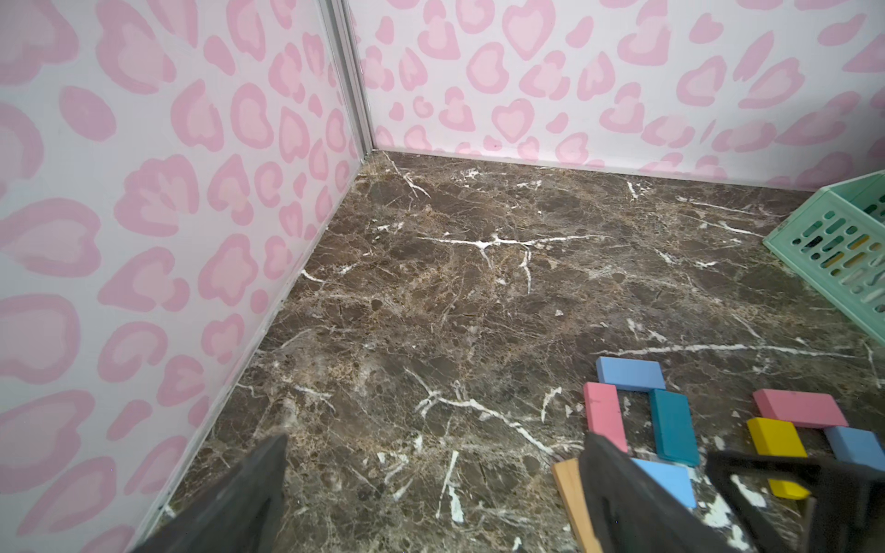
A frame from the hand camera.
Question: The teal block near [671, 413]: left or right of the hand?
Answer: right

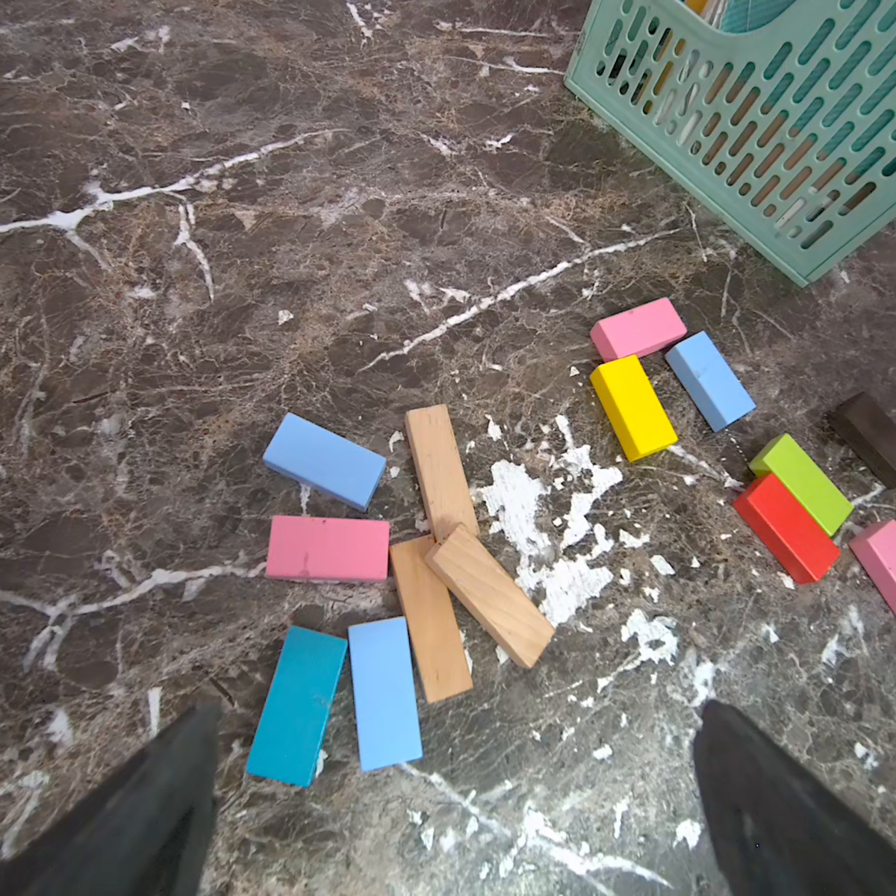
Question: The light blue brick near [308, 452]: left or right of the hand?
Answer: left

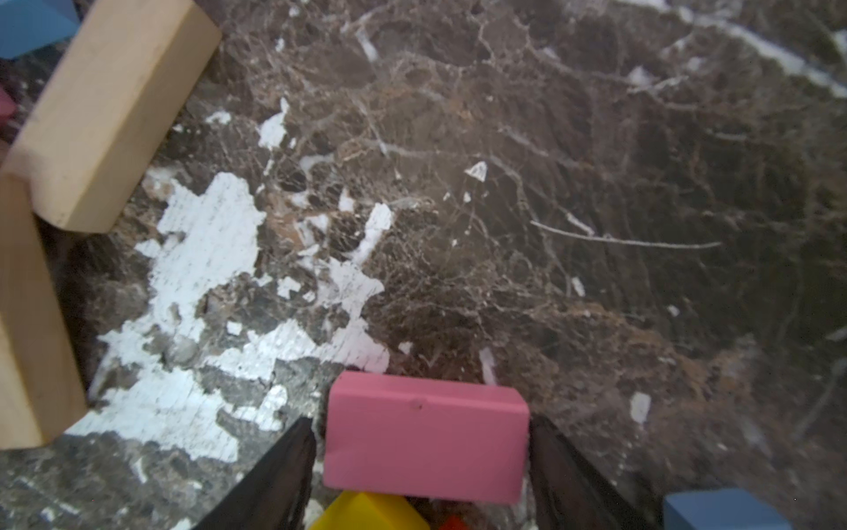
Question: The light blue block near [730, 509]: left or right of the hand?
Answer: right

